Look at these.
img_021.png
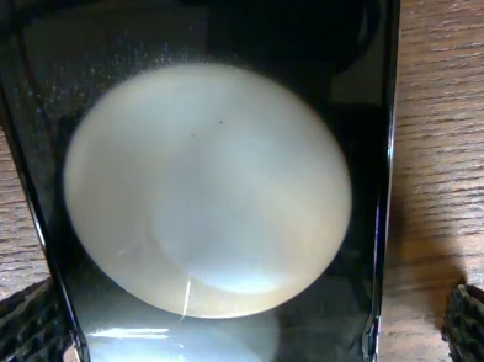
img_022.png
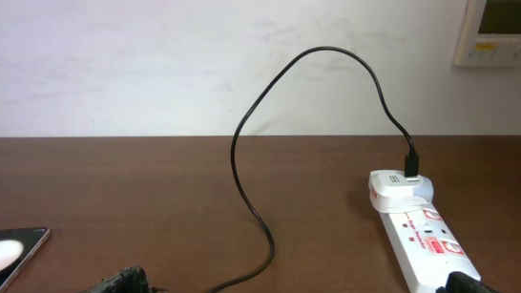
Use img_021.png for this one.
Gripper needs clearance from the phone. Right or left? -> right
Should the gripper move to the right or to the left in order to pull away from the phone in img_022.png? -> right
